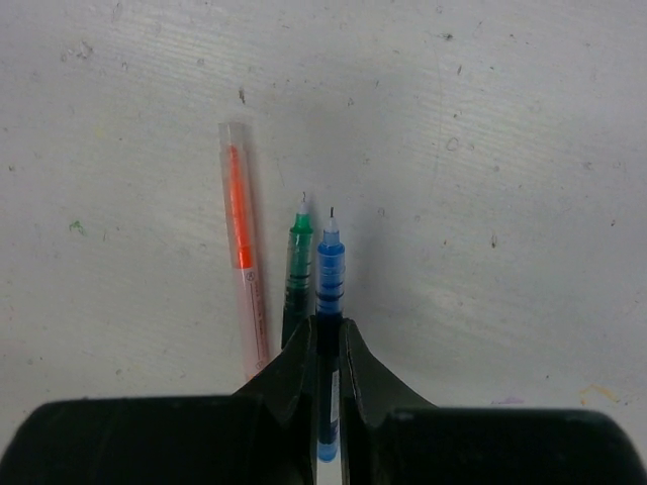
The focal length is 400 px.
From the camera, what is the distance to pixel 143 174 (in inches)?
6.04

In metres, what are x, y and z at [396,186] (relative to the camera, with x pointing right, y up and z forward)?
(0.024, 0.023, 0.146)

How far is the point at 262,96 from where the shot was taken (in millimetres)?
141

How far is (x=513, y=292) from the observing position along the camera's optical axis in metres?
0.155

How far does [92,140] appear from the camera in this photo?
0.495 feet

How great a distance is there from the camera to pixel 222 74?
14.0 centimetres

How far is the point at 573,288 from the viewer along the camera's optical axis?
15.2cm

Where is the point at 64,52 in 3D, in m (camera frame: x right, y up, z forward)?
(-0.097, 0.071, 0.142)

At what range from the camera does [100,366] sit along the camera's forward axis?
7.21 inches

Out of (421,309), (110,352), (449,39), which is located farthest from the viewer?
(110,352)

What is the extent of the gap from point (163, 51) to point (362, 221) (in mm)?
94

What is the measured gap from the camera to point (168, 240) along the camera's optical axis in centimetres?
16.1

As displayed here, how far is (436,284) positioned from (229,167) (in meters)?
0.090

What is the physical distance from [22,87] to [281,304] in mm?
128

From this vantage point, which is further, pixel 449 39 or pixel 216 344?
pixel 216 344

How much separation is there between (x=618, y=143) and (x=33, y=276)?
23.7cm

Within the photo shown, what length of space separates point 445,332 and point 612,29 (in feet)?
0.390

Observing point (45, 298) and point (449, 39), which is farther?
point (45, 298)

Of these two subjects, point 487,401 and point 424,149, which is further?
point 487,401

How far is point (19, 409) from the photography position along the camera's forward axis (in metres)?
0.196

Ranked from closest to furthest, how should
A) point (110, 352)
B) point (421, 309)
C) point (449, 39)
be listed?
1. point (449, 39)
2. point (421, 309)
3. point (110, 352)

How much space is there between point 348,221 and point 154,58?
0.091m

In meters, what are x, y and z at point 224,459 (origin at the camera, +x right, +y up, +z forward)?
(-0.008, -0.017, 0.031)
